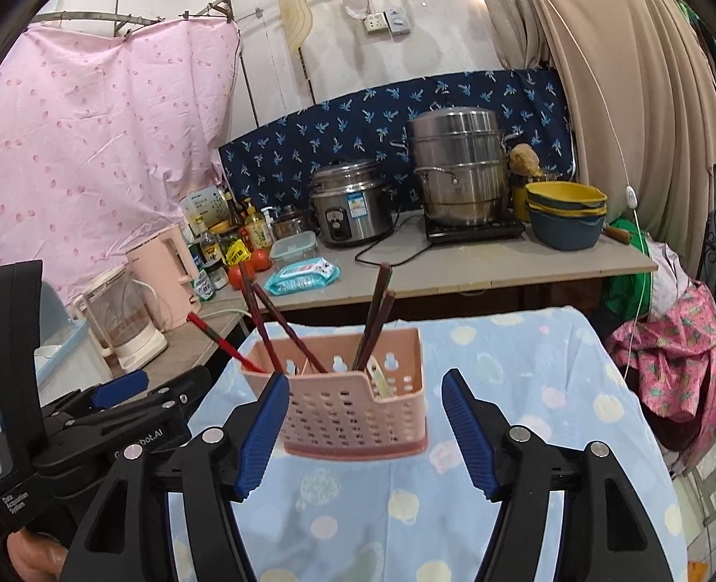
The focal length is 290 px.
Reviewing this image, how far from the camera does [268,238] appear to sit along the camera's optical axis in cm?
108.6

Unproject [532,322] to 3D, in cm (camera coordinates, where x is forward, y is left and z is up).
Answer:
(44.7, -30.3, -5.2)

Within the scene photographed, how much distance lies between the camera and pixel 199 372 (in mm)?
163

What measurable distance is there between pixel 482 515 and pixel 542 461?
0.246 m

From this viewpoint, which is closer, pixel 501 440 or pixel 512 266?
pixel 501 440

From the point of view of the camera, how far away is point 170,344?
594 mm

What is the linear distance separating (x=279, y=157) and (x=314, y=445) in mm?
1117

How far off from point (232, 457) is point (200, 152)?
1261 mm

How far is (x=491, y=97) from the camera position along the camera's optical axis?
82.7 cm

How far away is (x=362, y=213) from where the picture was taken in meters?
0.870

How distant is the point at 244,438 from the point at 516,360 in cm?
41.8

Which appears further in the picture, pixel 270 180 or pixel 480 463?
pixel 270 180

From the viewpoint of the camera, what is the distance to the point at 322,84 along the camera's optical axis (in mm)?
1009

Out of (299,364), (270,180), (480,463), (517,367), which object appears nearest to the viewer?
(480,463)

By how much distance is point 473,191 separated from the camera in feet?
2.253

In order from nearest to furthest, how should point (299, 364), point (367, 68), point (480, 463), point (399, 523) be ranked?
point (480, 463) < point (399, 523) < point (299, 364) < point (367, 68)

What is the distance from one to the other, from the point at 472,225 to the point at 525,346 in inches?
16.97

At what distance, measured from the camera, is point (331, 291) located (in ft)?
2.265

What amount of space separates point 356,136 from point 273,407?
43.42 inches

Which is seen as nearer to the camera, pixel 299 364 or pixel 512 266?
pixel 299 364

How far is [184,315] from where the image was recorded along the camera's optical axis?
674 mm

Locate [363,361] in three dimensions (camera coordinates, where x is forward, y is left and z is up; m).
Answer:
(0.254, -0.005, -0.062)

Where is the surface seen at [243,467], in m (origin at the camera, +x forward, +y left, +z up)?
(0.066, 0.032, -0.048)
